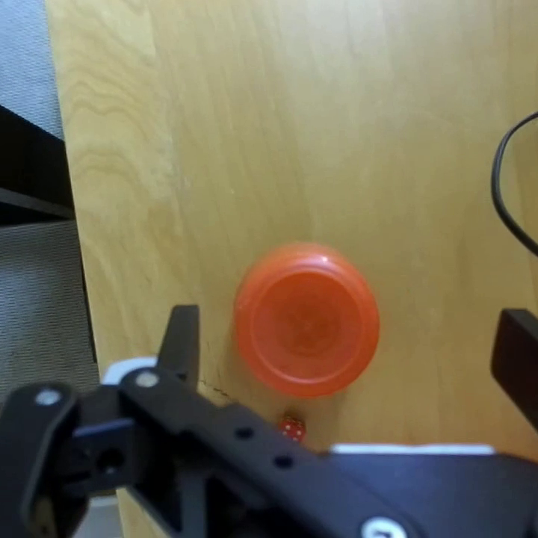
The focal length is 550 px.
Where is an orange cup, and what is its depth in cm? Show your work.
Pixel: (306, 321)
Opposite edges: (233, 320), (379, 320)
Span in pixels = 379 - 233 = 146 px
True span ≈ 5.8 cm
Distance = focal length * true span / span in pixels = 550 * 5.8 / 146 = 21.8 cm
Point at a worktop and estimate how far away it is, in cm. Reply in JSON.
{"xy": [359, 149], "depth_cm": 33.2}
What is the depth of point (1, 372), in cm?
118.3
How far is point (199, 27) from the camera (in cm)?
33.9
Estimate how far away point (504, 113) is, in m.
0.324
